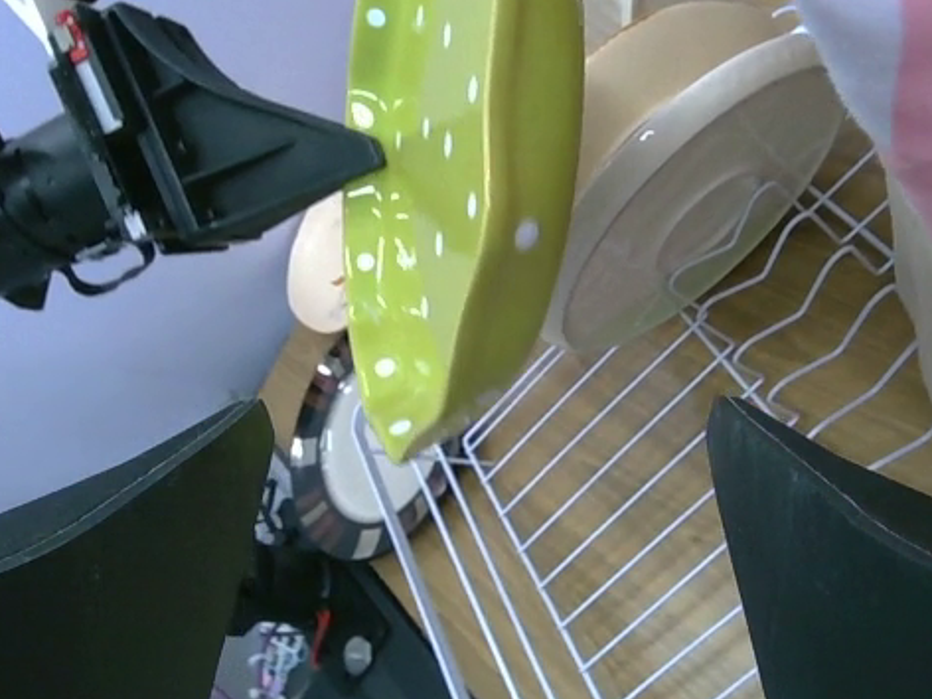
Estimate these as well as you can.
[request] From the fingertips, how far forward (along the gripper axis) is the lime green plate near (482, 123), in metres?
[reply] About 0.044 metres.
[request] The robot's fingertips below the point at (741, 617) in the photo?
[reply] No.
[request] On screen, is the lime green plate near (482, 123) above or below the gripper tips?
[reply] Above.
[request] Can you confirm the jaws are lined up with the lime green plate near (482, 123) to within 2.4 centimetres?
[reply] no
